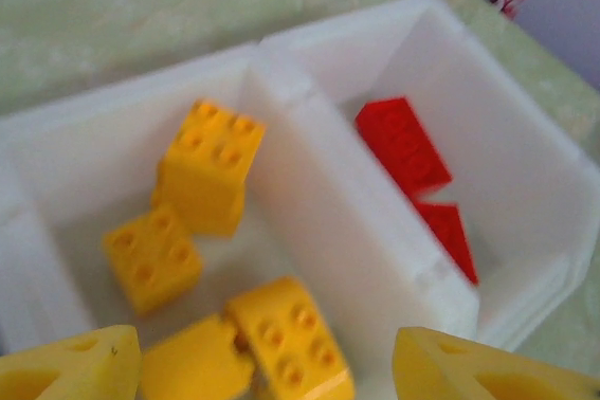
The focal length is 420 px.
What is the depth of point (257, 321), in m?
0.170
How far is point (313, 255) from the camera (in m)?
0.197
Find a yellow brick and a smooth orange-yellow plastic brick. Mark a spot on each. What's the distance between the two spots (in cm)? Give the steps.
Yellow brick: at (157, 262), depth ≈ 17.0 cm
Smooth orange-yellow plastic brick: at (307, 387), depth ≈ 16.1 cm
Offset across the image ≈ 7.7 cm
Depth offset = 17.0 - 16.1 = 0.9 cm
Straight-line distance = sqrt(offset across the image^2 + depth offset^2) = sqrt(7.7^2 + 0.9^2) = 7.8 cm
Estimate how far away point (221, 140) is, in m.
0.164
